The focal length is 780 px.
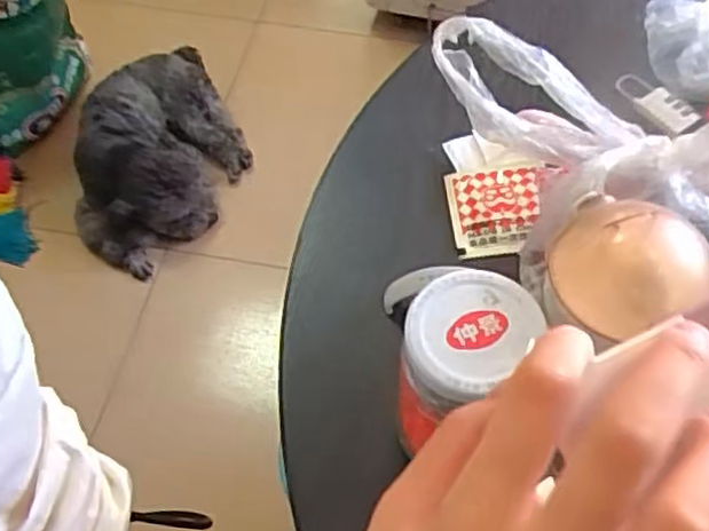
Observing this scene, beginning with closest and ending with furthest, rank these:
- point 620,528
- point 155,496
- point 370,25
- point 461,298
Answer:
point 620,528, point 461,298, point 155,496, point 370,25

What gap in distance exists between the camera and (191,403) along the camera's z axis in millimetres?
1216

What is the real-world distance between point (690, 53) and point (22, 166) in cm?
115.2

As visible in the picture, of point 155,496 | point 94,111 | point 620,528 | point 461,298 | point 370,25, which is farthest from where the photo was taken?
point 370,25

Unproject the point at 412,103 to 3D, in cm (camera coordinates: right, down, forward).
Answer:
(4.5, -12.4, 59.4)

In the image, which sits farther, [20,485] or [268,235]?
[268,235]

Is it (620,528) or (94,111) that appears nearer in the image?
(620,528)

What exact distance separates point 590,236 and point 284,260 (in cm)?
99.4

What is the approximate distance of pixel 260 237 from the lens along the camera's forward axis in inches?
52.33

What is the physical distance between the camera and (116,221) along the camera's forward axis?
1.27m

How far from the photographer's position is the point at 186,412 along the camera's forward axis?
47.92 inches

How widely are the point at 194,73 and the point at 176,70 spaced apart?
0.108 feet

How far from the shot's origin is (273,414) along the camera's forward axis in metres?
1.18

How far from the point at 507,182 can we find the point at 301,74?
1.37 meters

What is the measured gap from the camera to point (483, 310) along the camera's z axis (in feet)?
1.07

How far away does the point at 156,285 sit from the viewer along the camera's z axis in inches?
50.60

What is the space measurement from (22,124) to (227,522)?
0.78 m

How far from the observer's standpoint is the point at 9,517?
340mm

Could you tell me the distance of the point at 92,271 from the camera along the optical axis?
4.254 ft

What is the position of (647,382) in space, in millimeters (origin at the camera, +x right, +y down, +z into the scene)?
(75, 30, 197)

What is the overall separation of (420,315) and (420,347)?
0.01m

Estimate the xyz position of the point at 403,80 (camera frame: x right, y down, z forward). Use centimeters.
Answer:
(3.7, -13.9, 58.2)

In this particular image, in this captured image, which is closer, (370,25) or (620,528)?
(620,528)
